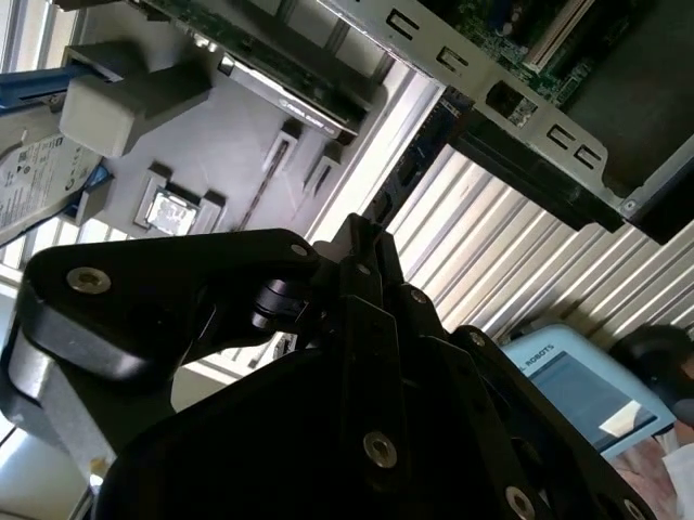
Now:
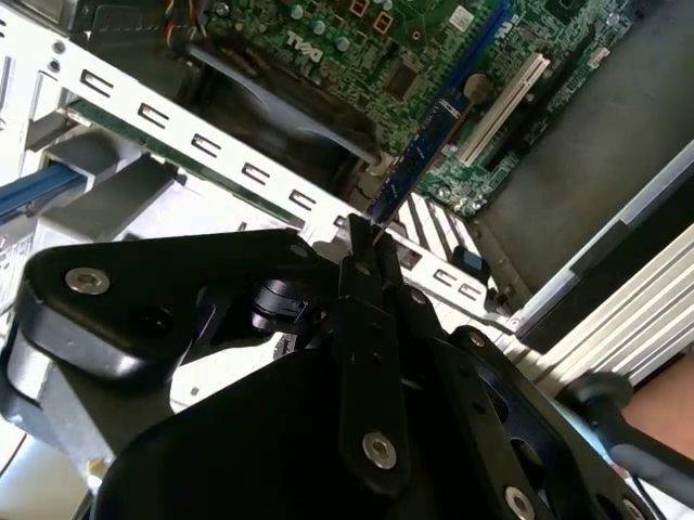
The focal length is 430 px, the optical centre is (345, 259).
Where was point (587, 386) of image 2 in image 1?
[641, 341]
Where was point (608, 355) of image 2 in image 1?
[670, 304]
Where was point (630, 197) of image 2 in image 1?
out of view
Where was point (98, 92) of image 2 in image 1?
out of view
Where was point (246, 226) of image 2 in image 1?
[288, 146]
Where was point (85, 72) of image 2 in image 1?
out of view
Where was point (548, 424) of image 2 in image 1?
on the gripper
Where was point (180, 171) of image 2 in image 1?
[225, 60]
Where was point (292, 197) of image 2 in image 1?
[390, 21]
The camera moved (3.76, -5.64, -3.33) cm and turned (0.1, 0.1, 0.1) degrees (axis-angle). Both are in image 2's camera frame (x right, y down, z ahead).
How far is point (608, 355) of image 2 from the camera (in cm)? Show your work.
In image 1: (670, 304)
Lens distortion: small
With the camera's turn undone = (670, 304) rotated by (-0.1, -0.1, -0.1) degrees = (669, 304)
Parallax in x = 669 - 608 = 61 px
Pixels from centre = 669 - 345 = 324 px
Depth = (focal length * move right - pixels from centre * move ahead) / parallax = (430 * 3.76 - 324 * (-3.33)) / 61 = (1616.8 - (-1078.92)) / 61 = 2695.72 / 61 = 44.2 cm
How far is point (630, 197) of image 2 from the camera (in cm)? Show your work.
In image 1: out of view, so can't triangulate
Depth by eye ~ 22.6 cm
